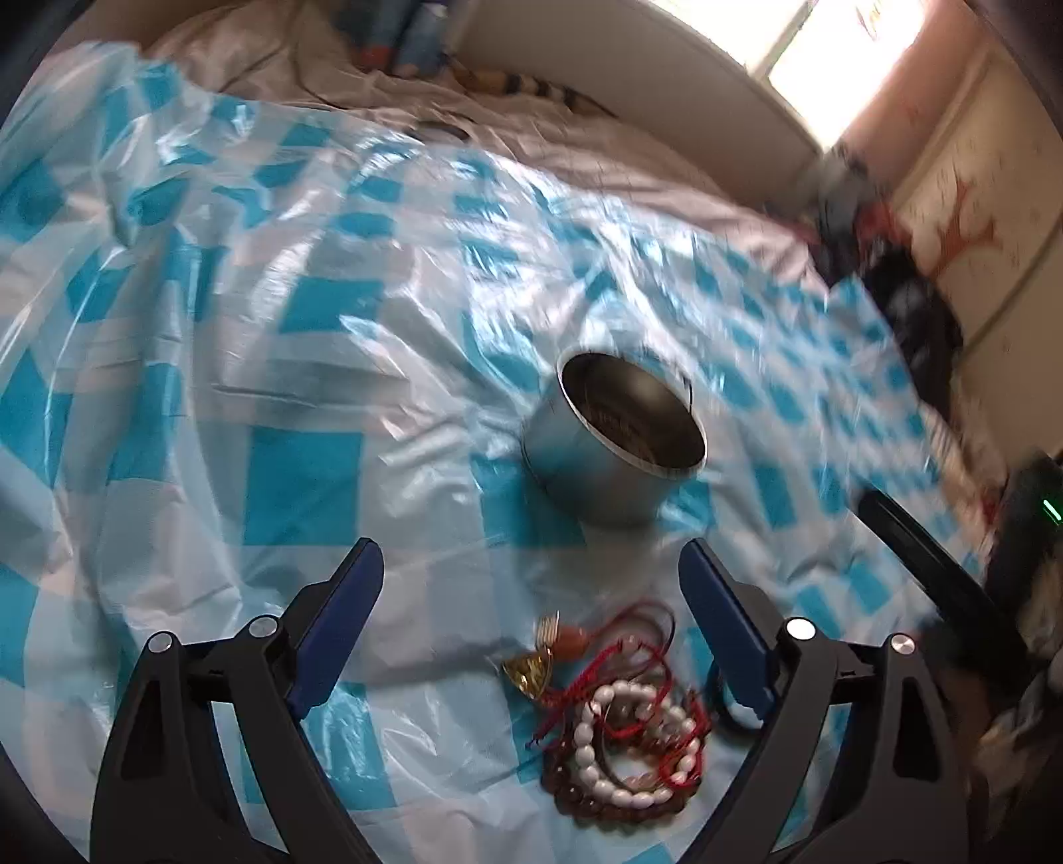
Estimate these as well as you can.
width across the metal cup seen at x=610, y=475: 0.080 meters
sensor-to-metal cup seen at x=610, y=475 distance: 0.190 meters
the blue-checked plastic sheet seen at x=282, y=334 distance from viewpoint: 0.182 meters
